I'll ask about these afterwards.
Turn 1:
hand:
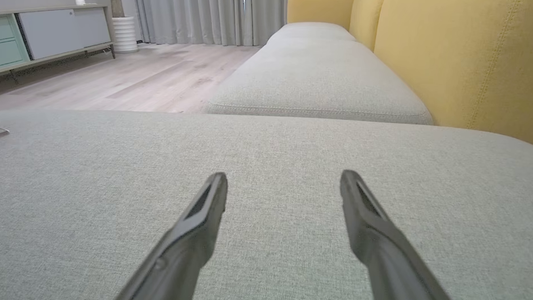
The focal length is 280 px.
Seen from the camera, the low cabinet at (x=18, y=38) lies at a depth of 1.96 m.
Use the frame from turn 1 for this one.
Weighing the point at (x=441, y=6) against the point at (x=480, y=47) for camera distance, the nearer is the point at (x=480, y=47).
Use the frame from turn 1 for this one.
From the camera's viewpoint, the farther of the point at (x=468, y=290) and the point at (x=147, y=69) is the point at (x=147, y=69).
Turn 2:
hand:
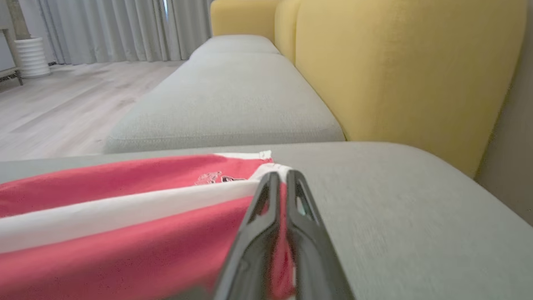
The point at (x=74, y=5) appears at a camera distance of 3.30 m.
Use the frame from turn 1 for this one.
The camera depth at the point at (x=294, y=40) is 1.33 m.
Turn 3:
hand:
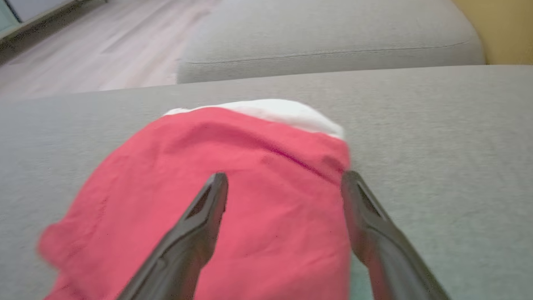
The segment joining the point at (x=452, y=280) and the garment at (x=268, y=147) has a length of 0.12 m.
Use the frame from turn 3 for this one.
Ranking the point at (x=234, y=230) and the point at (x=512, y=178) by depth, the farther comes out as the point at (x=512, y=178).
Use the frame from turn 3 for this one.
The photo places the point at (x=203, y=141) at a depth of 0.18 m.
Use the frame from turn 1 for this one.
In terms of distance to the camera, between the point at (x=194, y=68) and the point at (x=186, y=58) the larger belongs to the point at (x=186, y=58).
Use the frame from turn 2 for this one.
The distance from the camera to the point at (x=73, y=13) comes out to 3.34 m.
